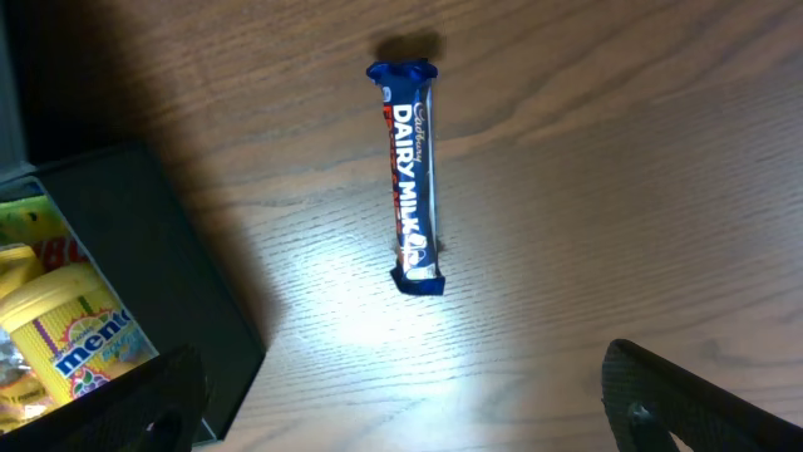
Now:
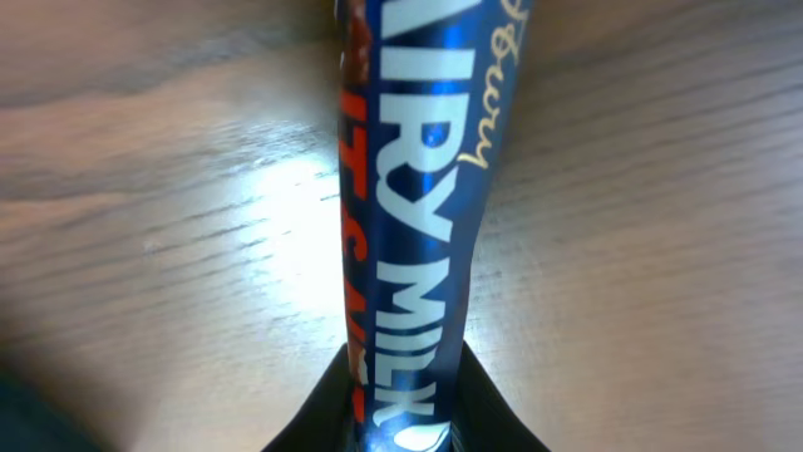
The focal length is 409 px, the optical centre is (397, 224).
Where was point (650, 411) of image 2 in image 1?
[521, 311]
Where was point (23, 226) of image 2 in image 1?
[268, 217]
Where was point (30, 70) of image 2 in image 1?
[291, 165]
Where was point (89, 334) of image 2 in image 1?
[275, 268]
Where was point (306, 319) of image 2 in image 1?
[366, 258]
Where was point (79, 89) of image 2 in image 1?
[303, 170]
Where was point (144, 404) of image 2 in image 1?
[287, 310]
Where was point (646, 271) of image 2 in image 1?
[496, 234]
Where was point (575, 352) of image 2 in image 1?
[478, 274]
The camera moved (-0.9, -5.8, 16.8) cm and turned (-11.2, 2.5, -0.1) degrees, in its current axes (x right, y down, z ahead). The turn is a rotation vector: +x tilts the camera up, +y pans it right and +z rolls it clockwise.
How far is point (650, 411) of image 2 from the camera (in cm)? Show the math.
In image 1: (521, 311)
Lens distortion: small
Without the rotation = (521, 311) rotated by (11.2, -2.5, 0.1) degrees = (499, 229)
Shift in y = 229 - 411 = -182 px
Pixels from centre = 229 - 224 = 5 px
Depth = (focal length × move down - pixels from centre × move ahead) / shift = (409 × (-5.8) - 5 × 16.8) / (-182) = (-2372.2 - 84) / (-182) = -2456.2 / (-182) = 13.5 cm
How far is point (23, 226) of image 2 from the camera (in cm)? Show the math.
In image 1: (268, 217)
Lens distortion: small
Without the rotation = (268, 217) rotated by (11.2, -2.5, 0.1) degrees = (245, 135)
Shift in x = 245 - 23 = 222 px
Pixels from centre = 245 - 397 = -152 px
Depth = (focal length × move right - pixels from centre × move ahead) / shift = (409 × (-0.9) - (-152) × 16.8) / 222 = (-368.1 - (-2553.6)) / 222 = 2185.5 / 222 = 9.8 cm
